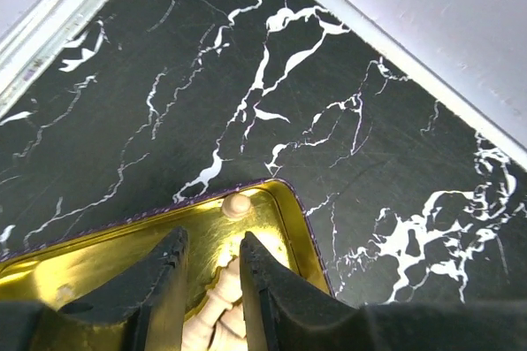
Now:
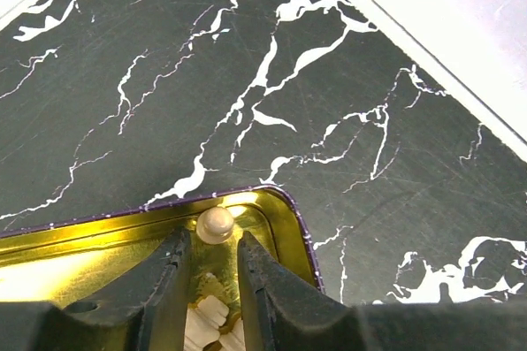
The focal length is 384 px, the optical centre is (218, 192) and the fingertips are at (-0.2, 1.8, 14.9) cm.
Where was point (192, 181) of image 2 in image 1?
[213, 170]
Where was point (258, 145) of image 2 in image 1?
[261, 136]
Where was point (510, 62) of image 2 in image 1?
[458, 48]
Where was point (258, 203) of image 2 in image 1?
[266, 187]
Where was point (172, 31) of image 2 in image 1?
[184, 50]
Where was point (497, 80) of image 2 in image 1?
[450, 62]
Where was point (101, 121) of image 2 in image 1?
[137, 130]
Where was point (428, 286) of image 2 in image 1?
[399, 232]
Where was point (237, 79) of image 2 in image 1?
[239, 84]
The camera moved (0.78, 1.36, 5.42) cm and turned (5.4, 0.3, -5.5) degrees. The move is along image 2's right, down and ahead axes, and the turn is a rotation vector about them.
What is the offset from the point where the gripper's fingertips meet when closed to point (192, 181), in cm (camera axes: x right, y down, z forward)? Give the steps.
In image 1: (213, 170)
Lens distortion: small
Corrected for the turn = (213, 170) rotated by (-5.4, -0.3, 5.5) degrees = (211, 206)
Shift in y = 206 - 181 = 25 px
Pixels from centre = 206 - 192 = 14 px
Depth = (focal length · move down - pixels from centre · move ahead) / shift = (384 · 1.36 - 14 · 5.42) / 25 = (522.24 - 75.88) / 25 = 446.36 / 25 = 17.9 cm
Right of the camera = (x - centre x) · depth / focal length = (192 - 218) · 17.9 / 384 = -1.2 cm
Down from the camera = (y - centre y) · depth / focal length = (181 - 192) · 17.9 / 384 = -0.5 cm
From the fingertips = (right, down, depth) - fingertips = (-1.2, -0.5, 17.9) - (-0.2, 1.8, 14.9) = (-1.0, -2.3, 3.0) cm
Between the fingers? no
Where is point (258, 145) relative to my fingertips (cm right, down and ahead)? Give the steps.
In image 1: (261, 136)
Lens distortion: small
Corrected for the turn = (261, 136) rotated by (-5.4, -0.3, 5.5) degrees = (262, 177)
Shift in y = 177 - 145 = 32 px
Pixels from centre = 177 - 192 = -15 px
Depth = (focal length · move down - pixels from centre · move ahead) / shift = (384 · 1.36 - (-15) · 5.42) / 32 = (522.24 - (-81.3)) / 32 = 603.54 / 32 = 18.9 cm
Right of the camera = (x - centre x) · depth / focal length = (258 - 218) · 18.9 / 384 = 2.0 cm
Down from the camera = (y - centre y) · depth / focal length = (145 - 192) · 18.9 / 384 = -2.3 cm
From the fingertips = (right, down, depth) - fingertips = (2.0, -2.3, 18.9) - (-0.2, 1.8, 14.9) = (2.2, -4.1, 4.0) cm
Between the fingers? no
